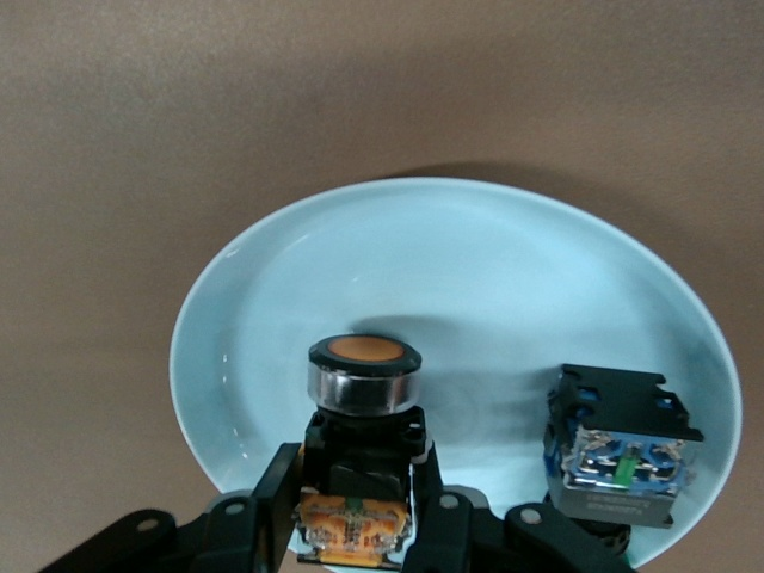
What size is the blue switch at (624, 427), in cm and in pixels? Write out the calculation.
Actual size ≈ 4.7 cm
Edges: (614, 523), (631, 371)
Apparent size = √((631 - 614)² + (523 - 371)²) = 153 px
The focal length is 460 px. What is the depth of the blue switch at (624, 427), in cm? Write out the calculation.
Depth = focal length × actual size / apparent size = 460 × 4.7 / 153 = 14.1 cm
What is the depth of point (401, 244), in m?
0.141
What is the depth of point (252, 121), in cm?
13.3
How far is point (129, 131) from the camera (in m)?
0.141
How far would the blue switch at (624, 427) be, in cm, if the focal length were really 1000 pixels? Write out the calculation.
Depth = focal length × actual size / apparent size = 1000 × 4.7 / 153 = 30.7 cm
